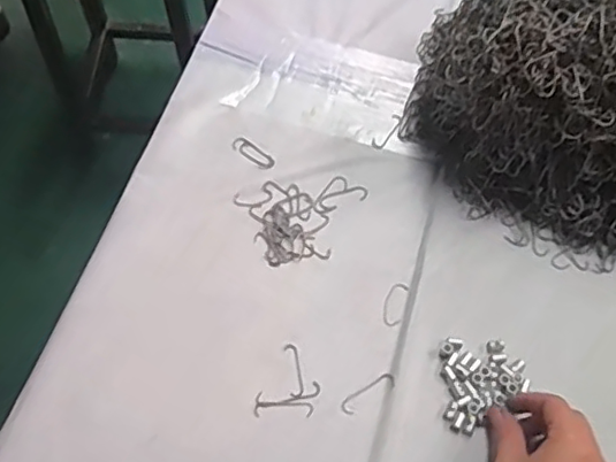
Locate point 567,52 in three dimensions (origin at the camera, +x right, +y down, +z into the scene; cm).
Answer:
(19.1, -13.2, 48.5)

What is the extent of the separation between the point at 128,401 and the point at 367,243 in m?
0.225

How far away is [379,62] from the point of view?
2.127 ft

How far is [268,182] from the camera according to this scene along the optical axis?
1.887 feet

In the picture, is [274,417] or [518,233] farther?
[518,233]

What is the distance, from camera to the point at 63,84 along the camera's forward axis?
1529 mm

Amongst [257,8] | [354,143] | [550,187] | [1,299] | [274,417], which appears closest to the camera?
[274,417]

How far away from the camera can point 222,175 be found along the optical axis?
1.894ft

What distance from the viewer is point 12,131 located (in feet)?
5.065

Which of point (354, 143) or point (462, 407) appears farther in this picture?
point (354, 143)

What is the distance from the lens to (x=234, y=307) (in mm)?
522

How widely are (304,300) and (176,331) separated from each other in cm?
10.2

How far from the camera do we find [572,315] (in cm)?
53.2

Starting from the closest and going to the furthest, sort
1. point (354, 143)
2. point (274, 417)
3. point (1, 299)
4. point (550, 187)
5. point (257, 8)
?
point (274, 417) < point (550, 187) < point (354, 143) < point (257, 8) < point (1, 299)

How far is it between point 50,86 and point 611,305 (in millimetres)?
1373

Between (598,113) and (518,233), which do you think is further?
(518,233)

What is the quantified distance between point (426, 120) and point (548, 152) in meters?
0.122

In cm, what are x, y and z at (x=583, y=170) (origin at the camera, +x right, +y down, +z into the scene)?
(22.2, -4.9, 53.0)

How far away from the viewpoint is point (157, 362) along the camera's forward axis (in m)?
0.497

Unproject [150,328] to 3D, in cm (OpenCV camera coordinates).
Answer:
(-12.1, 7.5, 50.9)

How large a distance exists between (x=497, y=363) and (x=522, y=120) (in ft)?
0.619

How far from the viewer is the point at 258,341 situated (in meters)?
0.509

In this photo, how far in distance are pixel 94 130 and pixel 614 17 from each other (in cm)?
125.5
